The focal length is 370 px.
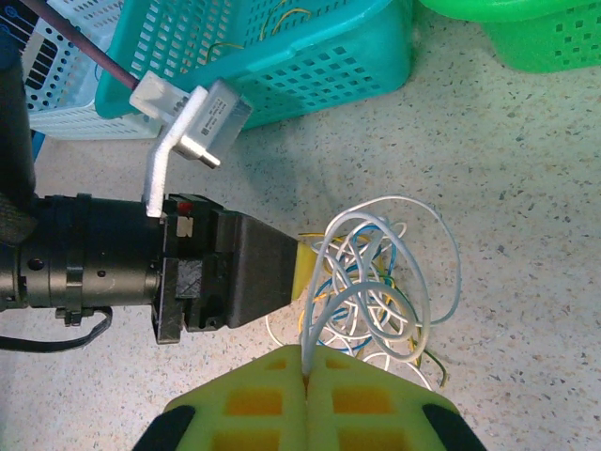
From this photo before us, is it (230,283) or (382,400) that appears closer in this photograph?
(382,400)

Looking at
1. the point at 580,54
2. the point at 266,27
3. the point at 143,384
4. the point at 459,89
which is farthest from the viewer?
the point at 266,27

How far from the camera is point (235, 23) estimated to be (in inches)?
15.52

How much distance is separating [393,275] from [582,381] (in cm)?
10.4

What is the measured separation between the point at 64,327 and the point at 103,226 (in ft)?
1.088

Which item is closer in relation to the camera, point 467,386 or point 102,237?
point 102,237

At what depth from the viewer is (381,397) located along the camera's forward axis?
70 mm

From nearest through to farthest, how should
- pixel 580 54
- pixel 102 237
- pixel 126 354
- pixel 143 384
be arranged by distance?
pixel 102 237, pixel 580 54, pixel 143 384, pixel 126 354

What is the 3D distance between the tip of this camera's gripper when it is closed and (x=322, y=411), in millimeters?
31

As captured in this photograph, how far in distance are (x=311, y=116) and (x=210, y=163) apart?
0.143 m

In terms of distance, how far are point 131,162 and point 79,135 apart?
0.126 metres

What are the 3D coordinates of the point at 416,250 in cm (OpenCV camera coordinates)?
(7.1, 1.3, 22.9)

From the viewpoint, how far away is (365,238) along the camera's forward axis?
0.236 metres

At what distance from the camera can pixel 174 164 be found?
1.294 feet

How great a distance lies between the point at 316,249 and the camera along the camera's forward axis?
0.262 m

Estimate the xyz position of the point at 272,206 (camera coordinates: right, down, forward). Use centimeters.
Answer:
(-2.4, -1.9, 30.2)

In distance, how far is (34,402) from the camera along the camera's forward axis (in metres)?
0.406

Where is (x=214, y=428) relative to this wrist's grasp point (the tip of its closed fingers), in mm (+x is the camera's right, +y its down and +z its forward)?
(-15, -3, -34)

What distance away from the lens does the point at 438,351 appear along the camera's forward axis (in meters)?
0.205

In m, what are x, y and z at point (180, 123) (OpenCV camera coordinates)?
(-0.059, -0.052, 0.179)

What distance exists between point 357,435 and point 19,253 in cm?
15.9

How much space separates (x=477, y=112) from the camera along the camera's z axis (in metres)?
0.233

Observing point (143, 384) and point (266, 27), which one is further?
point (266, 27)

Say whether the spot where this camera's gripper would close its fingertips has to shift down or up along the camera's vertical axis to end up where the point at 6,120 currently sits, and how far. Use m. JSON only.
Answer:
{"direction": "up", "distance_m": 0.070}

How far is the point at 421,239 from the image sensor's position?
0.752 feet

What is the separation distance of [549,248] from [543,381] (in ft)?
0.220

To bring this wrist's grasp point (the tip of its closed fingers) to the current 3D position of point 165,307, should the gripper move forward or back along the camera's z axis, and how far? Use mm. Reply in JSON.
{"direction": "forward", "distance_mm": 70}
